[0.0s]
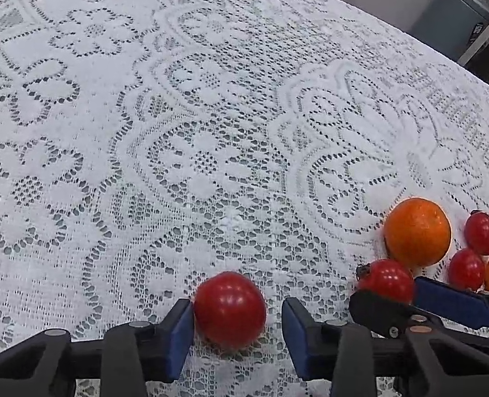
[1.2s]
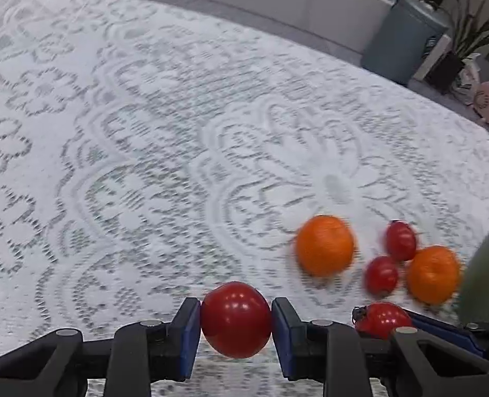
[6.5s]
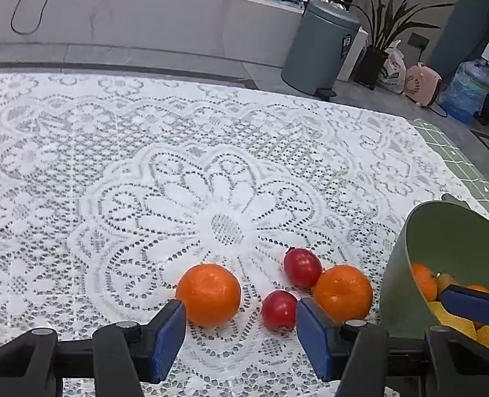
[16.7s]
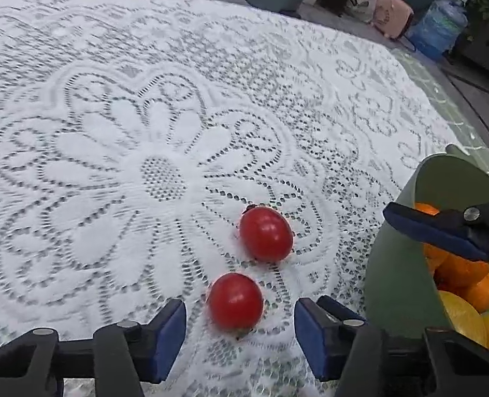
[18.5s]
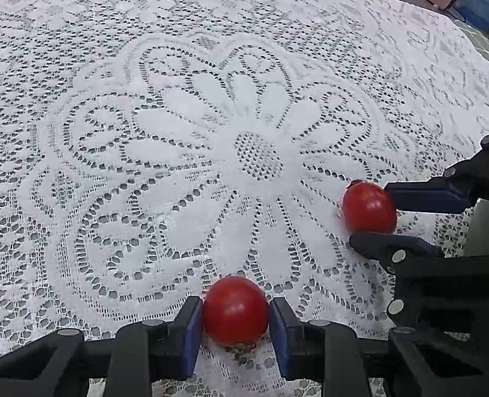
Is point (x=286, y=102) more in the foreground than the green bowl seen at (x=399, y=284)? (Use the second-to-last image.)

no

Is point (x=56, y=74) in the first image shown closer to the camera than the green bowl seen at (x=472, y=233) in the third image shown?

yes

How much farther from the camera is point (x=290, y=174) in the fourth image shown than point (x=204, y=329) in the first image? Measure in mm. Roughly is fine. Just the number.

147

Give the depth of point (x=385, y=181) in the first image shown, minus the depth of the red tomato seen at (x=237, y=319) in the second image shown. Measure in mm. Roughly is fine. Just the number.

130

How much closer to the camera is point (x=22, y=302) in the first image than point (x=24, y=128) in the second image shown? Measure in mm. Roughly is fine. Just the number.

116

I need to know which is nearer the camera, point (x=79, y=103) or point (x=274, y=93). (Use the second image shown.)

point (x=79, y=103)

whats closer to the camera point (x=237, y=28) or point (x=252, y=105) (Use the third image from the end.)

point (x=252, y=105)

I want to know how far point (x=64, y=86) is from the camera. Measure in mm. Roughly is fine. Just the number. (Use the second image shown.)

304

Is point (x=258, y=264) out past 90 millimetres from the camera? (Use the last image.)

yes

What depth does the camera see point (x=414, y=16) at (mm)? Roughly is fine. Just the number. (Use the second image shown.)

1395

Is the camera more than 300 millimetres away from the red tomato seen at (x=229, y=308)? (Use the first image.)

no

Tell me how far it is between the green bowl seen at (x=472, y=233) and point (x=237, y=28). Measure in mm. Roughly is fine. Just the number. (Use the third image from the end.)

1557

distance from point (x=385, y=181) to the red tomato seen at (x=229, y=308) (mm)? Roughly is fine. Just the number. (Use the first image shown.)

176

